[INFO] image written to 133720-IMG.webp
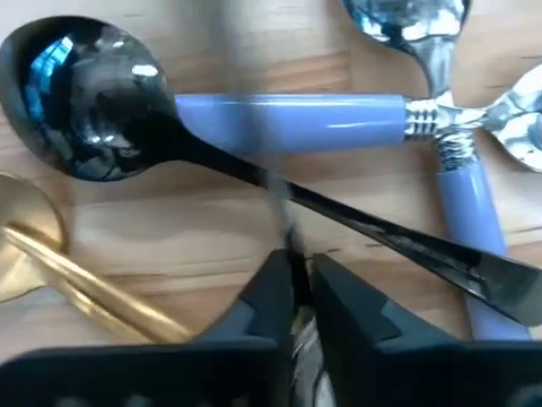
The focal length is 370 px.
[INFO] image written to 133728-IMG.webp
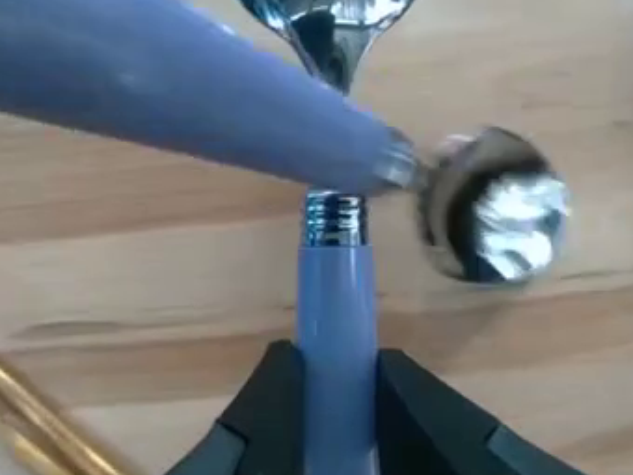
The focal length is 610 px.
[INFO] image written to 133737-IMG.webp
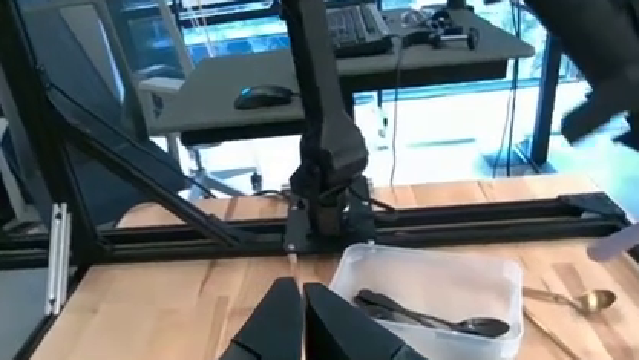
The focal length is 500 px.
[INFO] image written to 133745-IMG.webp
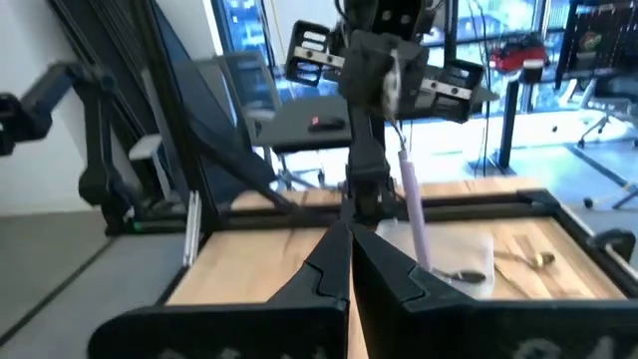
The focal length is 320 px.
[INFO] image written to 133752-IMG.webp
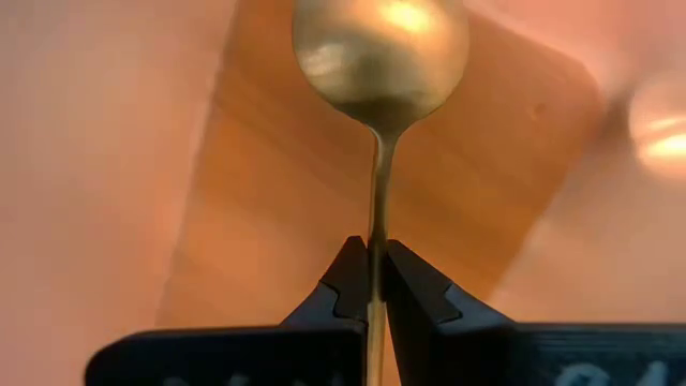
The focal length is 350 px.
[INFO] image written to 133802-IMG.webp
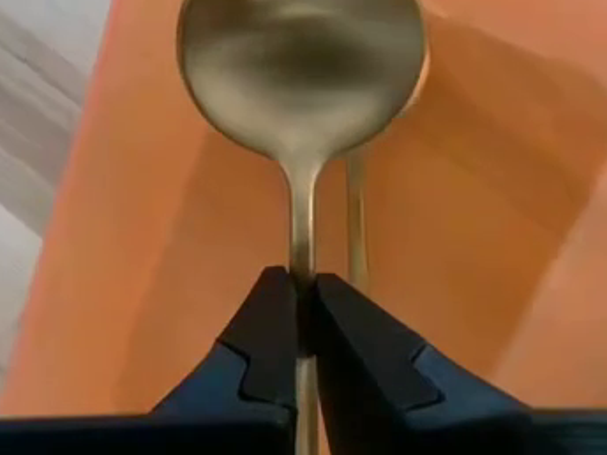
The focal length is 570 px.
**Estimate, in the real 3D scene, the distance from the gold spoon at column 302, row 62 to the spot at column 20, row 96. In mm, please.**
121 millimetres

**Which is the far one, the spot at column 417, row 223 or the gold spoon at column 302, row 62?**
The spot at column 417, row 223

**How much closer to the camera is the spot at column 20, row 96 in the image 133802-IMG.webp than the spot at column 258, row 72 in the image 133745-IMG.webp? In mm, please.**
1954 millimetres

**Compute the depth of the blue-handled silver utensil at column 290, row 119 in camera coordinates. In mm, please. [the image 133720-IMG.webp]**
88 millimetres

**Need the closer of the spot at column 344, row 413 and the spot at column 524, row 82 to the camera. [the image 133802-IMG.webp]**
The spot at column 344, row 413

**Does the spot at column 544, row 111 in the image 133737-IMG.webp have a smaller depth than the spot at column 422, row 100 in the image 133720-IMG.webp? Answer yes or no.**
No

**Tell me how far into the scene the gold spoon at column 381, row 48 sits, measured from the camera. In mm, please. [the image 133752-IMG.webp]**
76 millimetres

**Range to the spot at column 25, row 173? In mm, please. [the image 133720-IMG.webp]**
97 millimetres

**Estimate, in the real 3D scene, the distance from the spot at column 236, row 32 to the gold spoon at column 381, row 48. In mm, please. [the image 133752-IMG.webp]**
50 millimetres

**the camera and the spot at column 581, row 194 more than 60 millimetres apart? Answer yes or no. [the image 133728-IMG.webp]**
Yes

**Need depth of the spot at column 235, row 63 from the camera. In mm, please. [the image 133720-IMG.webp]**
96 millimetres

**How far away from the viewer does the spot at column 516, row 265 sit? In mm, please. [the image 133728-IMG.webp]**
147 millimetres

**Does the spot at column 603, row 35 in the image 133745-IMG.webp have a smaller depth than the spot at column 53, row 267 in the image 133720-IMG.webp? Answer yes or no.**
No

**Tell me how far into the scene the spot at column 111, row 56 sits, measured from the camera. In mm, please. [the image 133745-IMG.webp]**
2492 millimetres

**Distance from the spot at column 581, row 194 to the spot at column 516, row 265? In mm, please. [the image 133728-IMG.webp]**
30 millimetres

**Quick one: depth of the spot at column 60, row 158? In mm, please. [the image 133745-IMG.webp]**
2625 millimetres

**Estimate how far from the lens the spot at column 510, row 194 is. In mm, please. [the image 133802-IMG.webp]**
165 millimetres

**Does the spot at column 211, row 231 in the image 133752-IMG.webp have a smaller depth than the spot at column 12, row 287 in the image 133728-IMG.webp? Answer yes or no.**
Yes

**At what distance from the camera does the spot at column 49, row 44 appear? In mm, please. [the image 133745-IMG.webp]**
2314 millimetres

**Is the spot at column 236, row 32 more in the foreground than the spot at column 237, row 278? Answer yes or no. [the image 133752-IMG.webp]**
Yes

